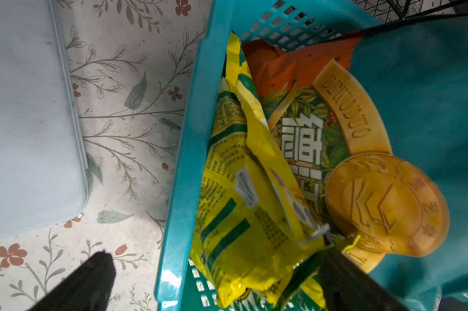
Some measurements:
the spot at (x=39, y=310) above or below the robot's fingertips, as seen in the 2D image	Below.
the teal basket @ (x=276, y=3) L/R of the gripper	Right.
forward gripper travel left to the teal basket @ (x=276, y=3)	5 in.
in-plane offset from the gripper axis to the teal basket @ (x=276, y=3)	Right by 2 in and up by 4 in.
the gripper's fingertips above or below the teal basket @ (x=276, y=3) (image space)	Below.
